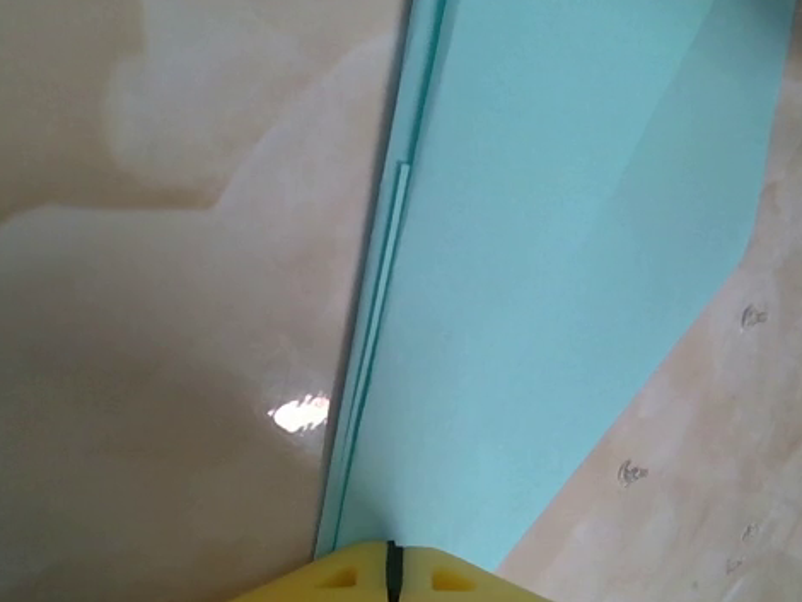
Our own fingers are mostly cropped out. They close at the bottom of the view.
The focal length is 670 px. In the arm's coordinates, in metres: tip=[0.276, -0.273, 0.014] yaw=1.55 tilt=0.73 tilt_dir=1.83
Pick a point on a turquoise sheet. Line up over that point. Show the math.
Turquoise sheet: pixel (591, 81)
Where the gripper would land: (381, 574)
Offset right in the picture ~ 0.038 m
Offset up in the picture ~ 0.069 m
Picture right, in the arm's axes = (cos(yaw), sin(yaw)) = (cos(1.55), sin(1.55)) = (0.021, 1.000)
Picture up, in the arm's axes = (-sin(yaw), cos(yaw)) = (-1.000, 0.021)
Move = offset right * picture right + offset up * picture up = 0.038 * (0.021, 1.000) + 0.069 * (-1.000, 0.021) = (-0.068, 0.039) m
Goal = tip + move = (0.276, -0.273) + (-0.068, 0.039) = (0.208, -0.234) m
Distance to move = sqrt((-0.068)**2 + 0.039**2) = 0.078 m
Lined up before moving (within 0.02 m)? 0.078 >= 0.02, so no
